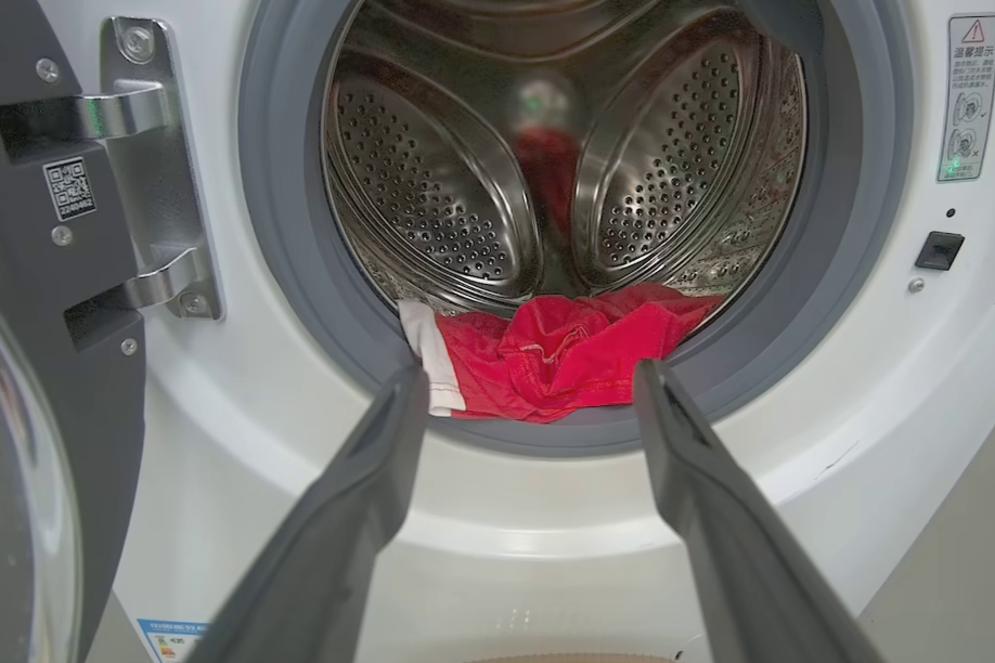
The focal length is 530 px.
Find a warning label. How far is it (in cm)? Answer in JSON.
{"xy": [973, 29], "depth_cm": 23.7}
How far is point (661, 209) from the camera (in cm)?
63.4
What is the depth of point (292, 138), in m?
0.238
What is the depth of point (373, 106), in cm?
55.8
